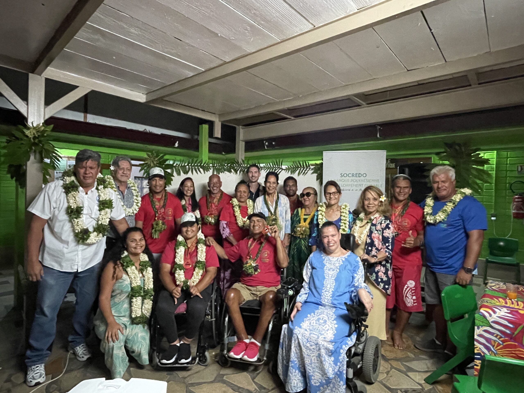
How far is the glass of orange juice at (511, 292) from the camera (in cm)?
228.5
